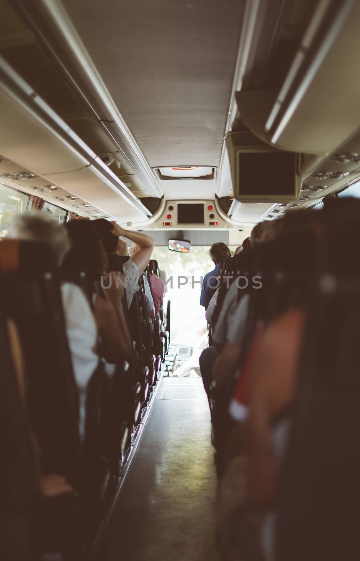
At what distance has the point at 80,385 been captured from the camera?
5.19ft

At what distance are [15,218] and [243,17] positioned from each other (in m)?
1.90

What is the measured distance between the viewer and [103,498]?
190 centimetres

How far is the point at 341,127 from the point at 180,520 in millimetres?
3057

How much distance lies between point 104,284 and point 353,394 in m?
1.82

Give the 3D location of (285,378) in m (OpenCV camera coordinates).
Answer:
(0.32, 0.30, 1.11)

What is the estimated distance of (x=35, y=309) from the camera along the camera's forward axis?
4.44 ft

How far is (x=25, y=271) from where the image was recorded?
1.33 meters

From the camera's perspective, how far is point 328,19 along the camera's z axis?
1.54 metres

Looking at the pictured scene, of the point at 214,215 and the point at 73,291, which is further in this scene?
the point at 214,215

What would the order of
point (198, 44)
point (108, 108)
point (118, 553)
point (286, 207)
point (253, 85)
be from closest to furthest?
point (118, 553)
point (198, 44)
point (253, 85)
point (108, 108)
point (286, 207)

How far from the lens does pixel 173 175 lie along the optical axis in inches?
261

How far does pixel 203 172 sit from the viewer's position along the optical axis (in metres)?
6.47

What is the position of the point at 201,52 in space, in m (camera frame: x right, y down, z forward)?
(0.16, -1.71, 2.73)

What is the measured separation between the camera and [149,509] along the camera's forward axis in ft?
8.34

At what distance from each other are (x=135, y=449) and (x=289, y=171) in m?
3.20

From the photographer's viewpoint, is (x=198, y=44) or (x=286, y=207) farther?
(x=286, y=207)

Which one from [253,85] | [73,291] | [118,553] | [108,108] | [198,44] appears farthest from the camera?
[108,108]

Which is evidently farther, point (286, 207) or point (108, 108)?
point (286, 207)

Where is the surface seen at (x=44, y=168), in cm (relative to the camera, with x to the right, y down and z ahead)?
(-138, -114, 371)

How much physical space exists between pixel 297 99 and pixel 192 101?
1.68m

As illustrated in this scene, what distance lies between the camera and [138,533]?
2.30 m

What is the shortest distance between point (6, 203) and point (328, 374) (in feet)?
15.4
